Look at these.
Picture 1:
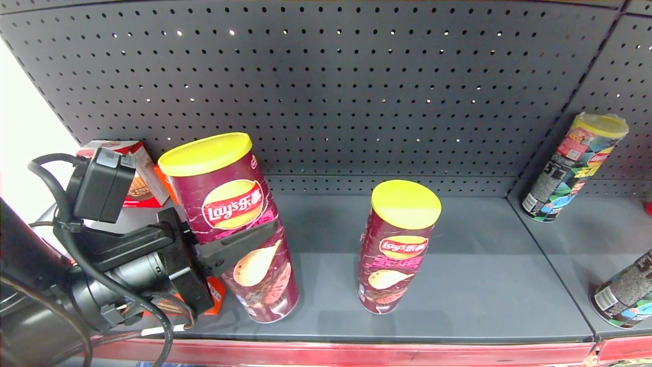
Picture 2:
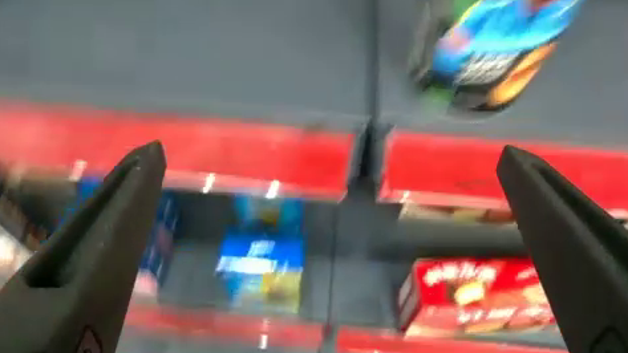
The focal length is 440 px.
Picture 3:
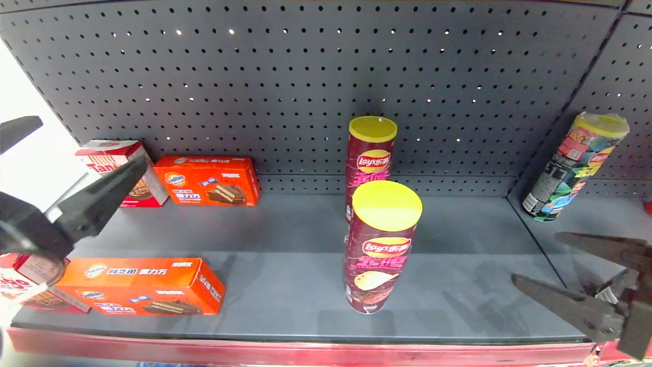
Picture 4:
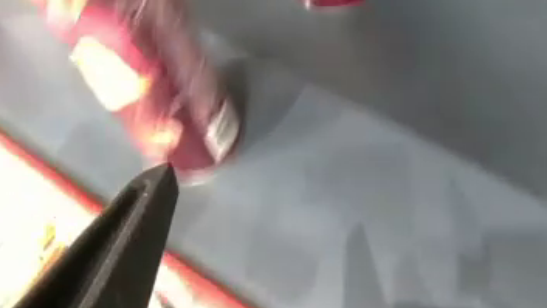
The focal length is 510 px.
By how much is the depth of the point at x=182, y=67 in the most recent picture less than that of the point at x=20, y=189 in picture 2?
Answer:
15.8 inches
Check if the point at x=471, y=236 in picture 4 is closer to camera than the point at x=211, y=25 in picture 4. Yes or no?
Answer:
yes
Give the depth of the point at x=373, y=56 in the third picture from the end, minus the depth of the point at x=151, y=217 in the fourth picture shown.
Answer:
7.2 inches
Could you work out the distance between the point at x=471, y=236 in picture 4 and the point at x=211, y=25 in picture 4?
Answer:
10.0 inches
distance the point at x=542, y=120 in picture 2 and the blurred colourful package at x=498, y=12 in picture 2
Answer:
3.3 inches
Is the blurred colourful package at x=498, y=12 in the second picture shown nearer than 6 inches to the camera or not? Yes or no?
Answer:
no
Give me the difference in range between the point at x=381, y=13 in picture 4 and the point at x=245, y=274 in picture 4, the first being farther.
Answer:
3.4 inches
